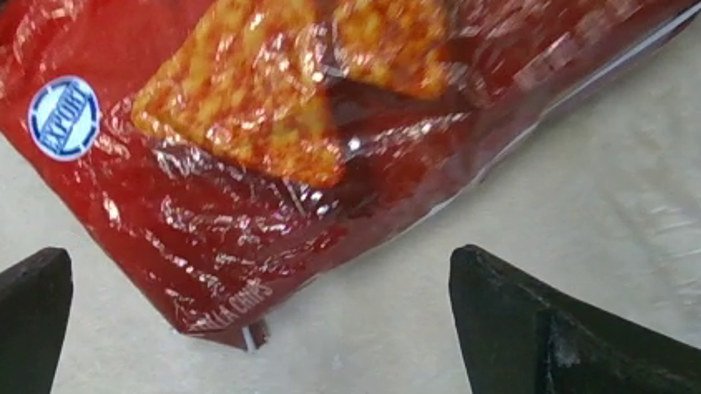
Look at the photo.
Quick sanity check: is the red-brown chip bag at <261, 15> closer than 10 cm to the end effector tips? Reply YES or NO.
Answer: YES
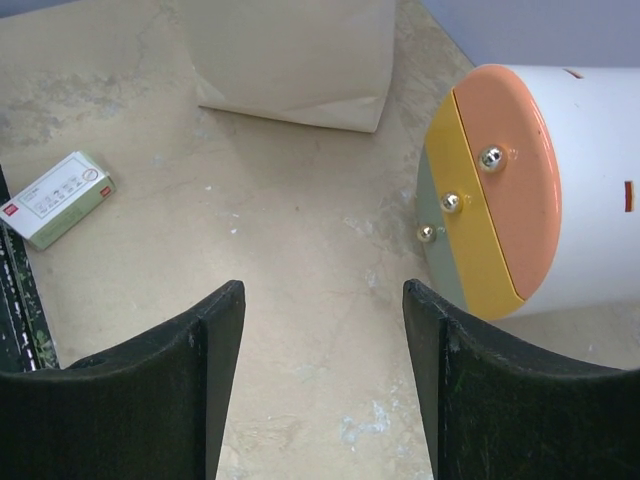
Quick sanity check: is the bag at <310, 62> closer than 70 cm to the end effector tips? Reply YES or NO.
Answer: YES
